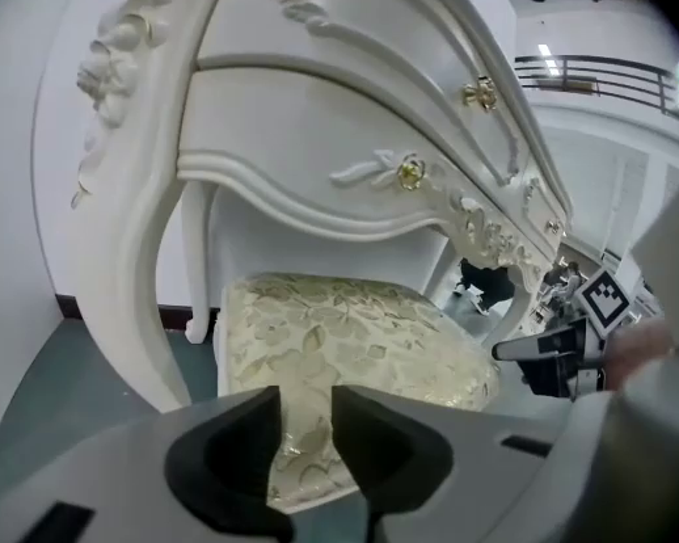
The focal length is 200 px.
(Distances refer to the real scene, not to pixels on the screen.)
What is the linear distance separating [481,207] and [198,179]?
11.62 inches

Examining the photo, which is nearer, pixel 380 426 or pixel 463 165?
pixel 380 426

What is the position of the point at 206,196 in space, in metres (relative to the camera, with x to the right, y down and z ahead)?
(-0.278, -0.170, 0.356)

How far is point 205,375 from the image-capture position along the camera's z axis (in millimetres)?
379

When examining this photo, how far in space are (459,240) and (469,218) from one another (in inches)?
1.49

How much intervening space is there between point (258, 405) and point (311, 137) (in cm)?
14.3

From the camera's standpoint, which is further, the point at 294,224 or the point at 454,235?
the point at 454,235

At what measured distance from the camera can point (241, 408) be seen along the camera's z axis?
0.058m

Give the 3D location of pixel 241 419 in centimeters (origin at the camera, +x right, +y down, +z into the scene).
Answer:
(-3.4, 5.3, 5.4)

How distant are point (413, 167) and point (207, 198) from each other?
0.411 meters

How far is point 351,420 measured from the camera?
73mm

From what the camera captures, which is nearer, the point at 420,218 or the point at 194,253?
the point at 420,218

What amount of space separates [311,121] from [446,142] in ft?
0.416

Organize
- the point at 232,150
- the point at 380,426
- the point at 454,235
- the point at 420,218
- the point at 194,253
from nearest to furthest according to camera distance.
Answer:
the point at 380,426, the point at 232,150, the point at 420,218, the point at 454,235, the point at 194,253

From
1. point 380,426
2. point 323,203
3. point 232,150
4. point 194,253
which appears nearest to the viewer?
point 380,426

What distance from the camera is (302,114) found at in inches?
3.93

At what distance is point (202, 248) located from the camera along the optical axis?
0.396 meters

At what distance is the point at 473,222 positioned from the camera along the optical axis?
23.2 centimetres

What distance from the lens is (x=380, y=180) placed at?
137 millimetres

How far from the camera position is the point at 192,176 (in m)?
0.095

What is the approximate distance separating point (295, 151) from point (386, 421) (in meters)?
0.139

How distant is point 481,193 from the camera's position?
226 millimetres

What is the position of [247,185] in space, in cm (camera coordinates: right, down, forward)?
(-5.3, -5.2, 10.6)
